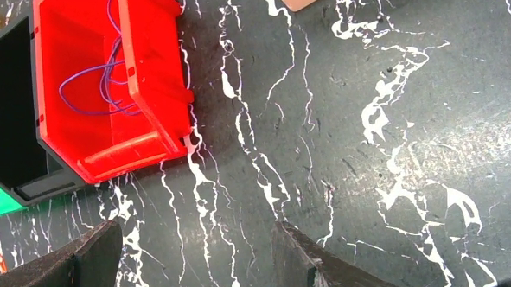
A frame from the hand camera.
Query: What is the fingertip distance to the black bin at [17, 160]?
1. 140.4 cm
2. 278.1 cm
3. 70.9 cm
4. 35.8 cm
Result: 4
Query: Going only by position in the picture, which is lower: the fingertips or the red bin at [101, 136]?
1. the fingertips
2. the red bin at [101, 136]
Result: 1
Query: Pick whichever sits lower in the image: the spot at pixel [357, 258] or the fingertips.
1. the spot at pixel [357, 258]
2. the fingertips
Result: 1
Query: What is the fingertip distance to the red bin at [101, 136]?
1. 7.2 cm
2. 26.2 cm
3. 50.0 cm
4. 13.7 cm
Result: 2
